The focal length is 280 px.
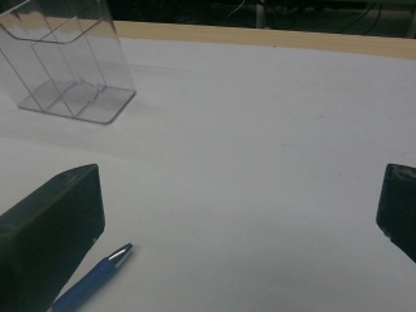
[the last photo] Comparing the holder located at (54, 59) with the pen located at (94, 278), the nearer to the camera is the pen.
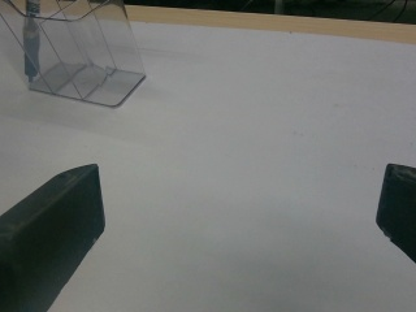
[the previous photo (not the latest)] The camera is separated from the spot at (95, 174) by 0.081 metres.
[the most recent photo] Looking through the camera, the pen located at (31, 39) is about 0.246 metres away.
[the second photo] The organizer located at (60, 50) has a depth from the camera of 0.242 metres.
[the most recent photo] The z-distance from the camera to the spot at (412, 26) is 0.359 metres.
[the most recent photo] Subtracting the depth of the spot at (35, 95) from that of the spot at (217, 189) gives -0.104 metres.
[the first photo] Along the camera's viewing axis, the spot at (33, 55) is 0.239 metres out.
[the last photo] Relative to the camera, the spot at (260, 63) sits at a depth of 0.302 metres.
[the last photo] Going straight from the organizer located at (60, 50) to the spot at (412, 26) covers 0.416 metres.
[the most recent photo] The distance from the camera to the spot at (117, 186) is 0.216 metres.
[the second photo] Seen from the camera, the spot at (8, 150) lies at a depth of 0.256 metres.
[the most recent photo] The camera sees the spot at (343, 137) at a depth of 0.224 metres.
